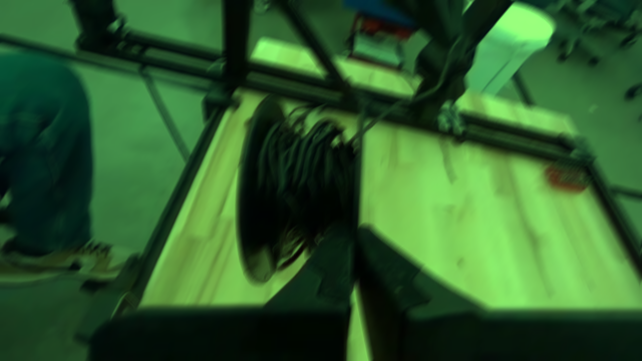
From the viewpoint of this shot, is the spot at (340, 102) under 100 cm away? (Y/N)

Y

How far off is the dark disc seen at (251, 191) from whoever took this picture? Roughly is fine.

Around 12 cm

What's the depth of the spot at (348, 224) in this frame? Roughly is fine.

Around 12 cm

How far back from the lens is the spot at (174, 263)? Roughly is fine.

Around 39 cm

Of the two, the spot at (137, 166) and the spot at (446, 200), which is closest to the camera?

The spot at (446, 200)

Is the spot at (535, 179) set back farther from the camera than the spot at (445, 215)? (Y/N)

Y

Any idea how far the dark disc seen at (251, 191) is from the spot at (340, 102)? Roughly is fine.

Around 52 cm

